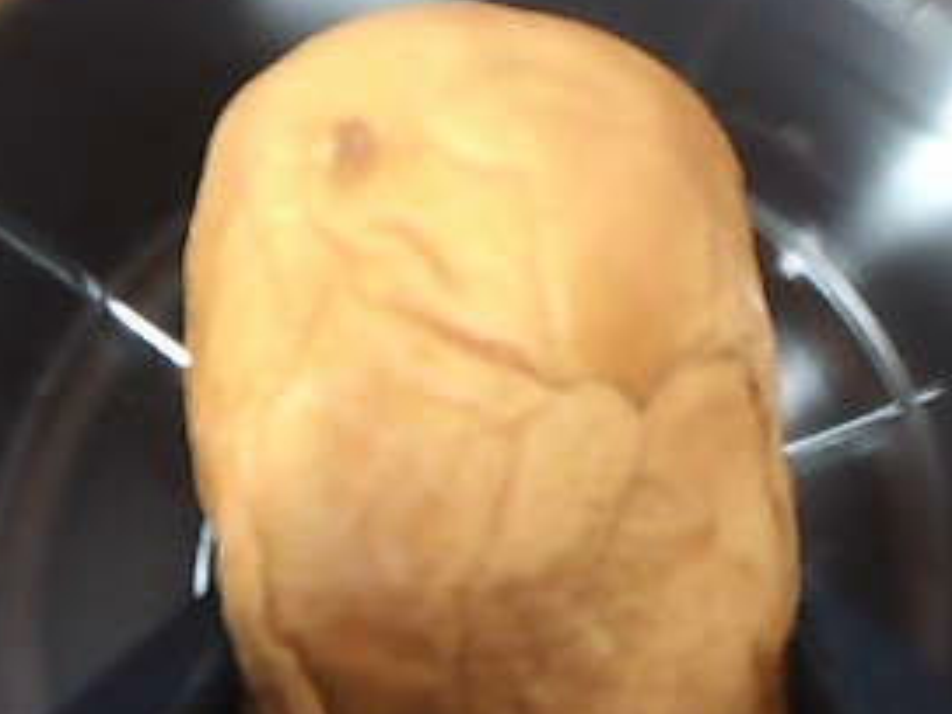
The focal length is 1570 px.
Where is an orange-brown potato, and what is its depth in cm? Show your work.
Pixel: (498, 540)
Opposite edges: (215, 578), (801, 533)
Apparent size = sqrt((801 - 215)^2 + (578 - 533)^2) = 588 px
Real size: about 4.2 cm
Depth = focal length * real size / apparent size = 1570 * 4.2 / 588 = 11.2 cm
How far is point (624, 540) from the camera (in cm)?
10.7
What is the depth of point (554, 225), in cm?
11.0
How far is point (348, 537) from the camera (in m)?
0.105
